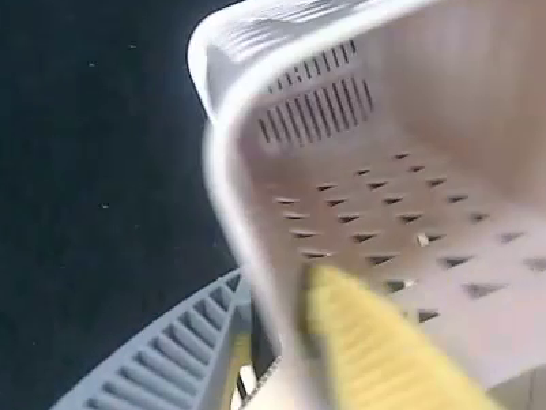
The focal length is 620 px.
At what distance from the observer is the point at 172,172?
0.950 feet

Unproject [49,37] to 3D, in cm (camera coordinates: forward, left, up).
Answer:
(29.2, 10.2, 7.7)

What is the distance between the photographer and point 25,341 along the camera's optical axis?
0.961ft

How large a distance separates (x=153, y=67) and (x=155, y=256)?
87 mm

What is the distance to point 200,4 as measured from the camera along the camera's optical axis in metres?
0.290

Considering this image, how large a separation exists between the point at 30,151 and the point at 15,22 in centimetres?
6.0

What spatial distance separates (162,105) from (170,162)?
0.027m

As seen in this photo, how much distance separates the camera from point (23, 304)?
11.52 inches

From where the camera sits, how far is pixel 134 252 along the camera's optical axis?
291mm

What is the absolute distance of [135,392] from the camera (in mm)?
98

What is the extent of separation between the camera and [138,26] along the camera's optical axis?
0.954 feet

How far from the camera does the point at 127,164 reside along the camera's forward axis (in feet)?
0.953

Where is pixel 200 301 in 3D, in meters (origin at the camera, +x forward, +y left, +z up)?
(0.122, 0.014, -0.019)

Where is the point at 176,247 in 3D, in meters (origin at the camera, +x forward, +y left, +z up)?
(0.290, 0.044, -0.019)

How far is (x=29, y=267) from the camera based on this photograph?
11.51 inches
